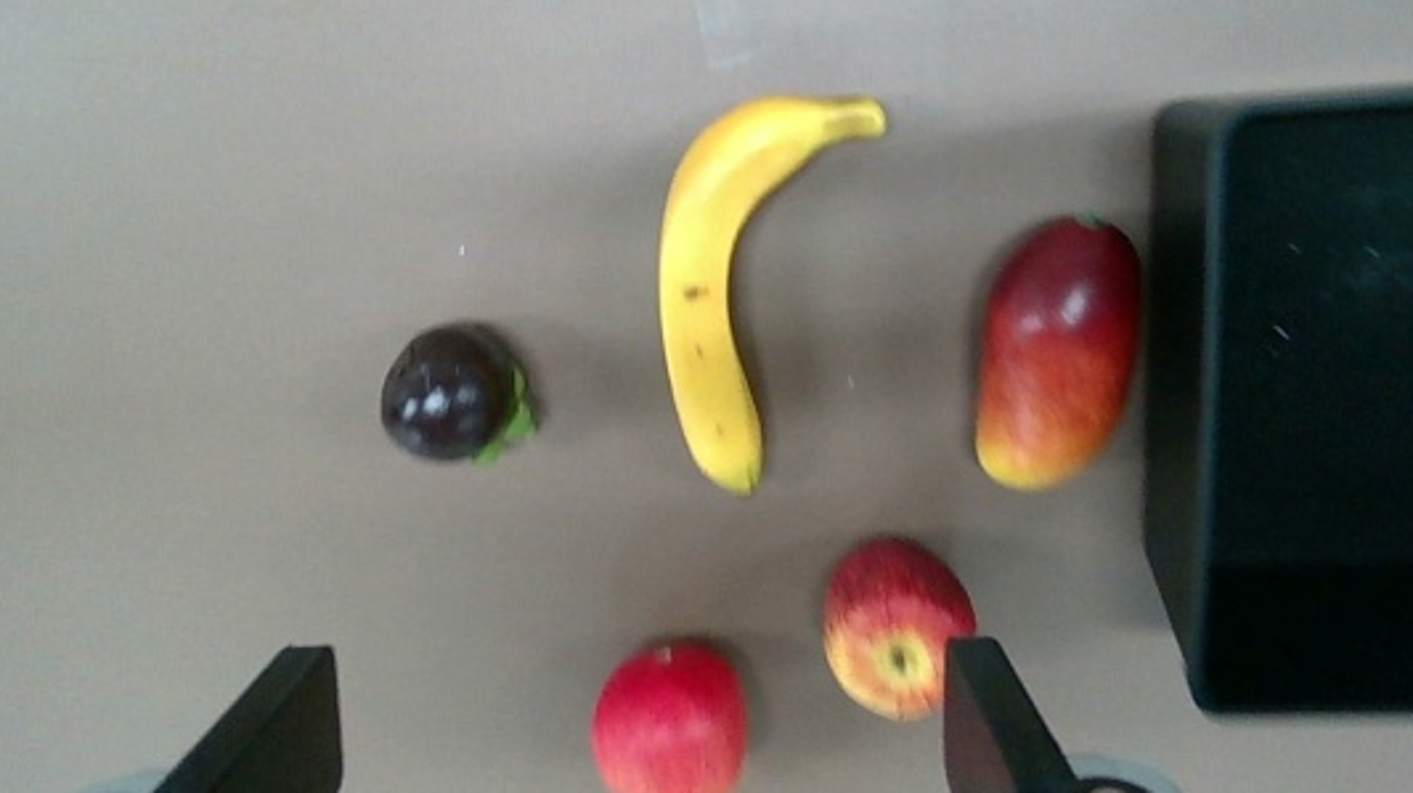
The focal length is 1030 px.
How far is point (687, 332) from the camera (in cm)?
44.6
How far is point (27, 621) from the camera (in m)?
0.573
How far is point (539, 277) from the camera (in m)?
0.485
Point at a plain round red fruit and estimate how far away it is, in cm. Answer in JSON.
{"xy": [669, 728], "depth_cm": 47.5}
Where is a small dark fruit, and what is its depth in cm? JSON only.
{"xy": [454, 393], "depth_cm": 45.2}
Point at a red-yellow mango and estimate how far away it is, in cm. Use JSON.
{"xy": [1061, 354], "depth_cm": 40.7}
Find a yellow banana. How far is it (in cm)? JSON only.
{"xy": [698, 266], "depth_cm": 43.8}
